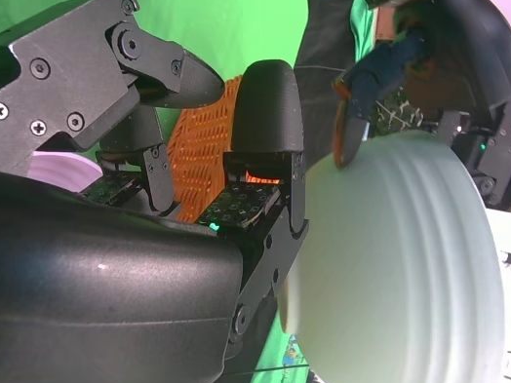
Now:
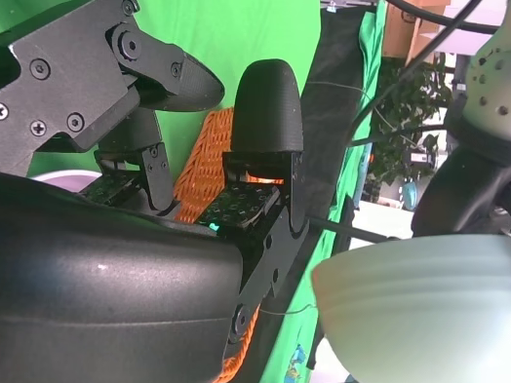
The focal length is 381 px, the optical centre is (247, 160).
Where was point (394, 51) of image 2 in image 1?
[389, 33]
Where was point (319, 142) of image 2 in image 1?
[312, 126]
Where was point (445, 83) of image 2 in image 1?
hidden
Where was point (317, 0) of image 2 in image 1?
out of view
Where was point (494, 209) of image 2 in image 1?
hidden
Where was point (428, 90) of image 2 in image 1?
hidden
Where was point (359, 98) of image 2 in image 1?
hidden
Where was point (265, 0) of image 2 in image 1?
out of view
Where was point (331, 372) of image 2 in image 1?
hidden
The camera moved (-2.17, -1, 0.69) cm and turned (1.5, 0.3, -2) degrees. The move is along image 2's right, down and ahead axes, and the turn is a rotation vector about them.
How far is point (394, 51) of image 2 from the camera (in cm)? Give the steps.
Match in image 1: (389, 33)
Lens distortion: small
Without the rotation = (389, 33) rotated by (-1.5, -0.3, 2) degrees = (390, 49)
Parallax in x = 390 - 394 = -4 px, too small to triangulate
Depth by eye ≈ 225.4 cm
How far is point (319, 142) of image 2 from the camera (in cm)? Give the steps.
Match in image 1: (312, 126)
Lens distortion: small
Without the rotation = (312, 126) rotated by (-1.5, -0.3, 2) degrees = (311, 138)
Parallax in x = 311 - 319 = -8 px, too small to triangulate
Depth by eye ≈ 106.3 cm
